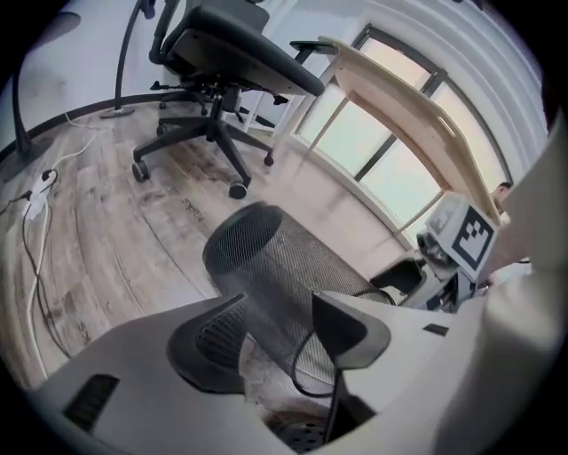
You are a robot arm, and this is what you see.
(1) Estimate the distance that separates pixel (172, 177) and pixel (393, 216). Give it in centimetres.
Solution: 194.9 centimetres
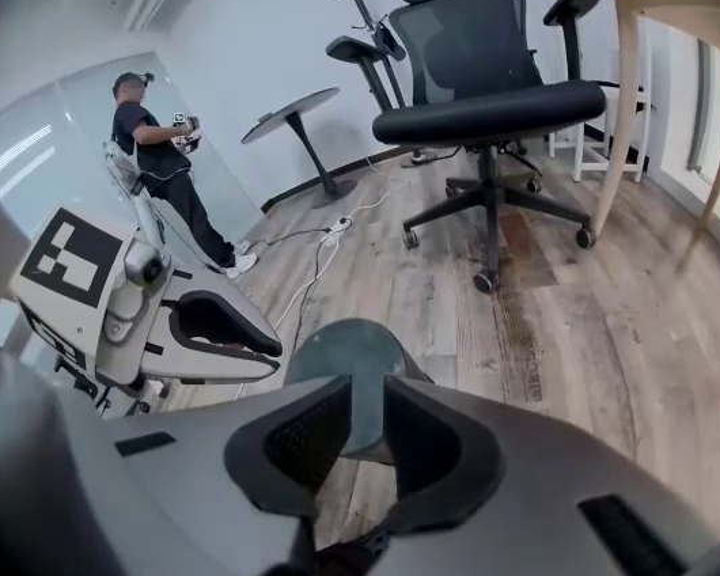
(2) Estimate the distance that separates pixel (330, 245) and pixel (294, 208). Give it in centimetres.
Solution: 107.5 centimetres
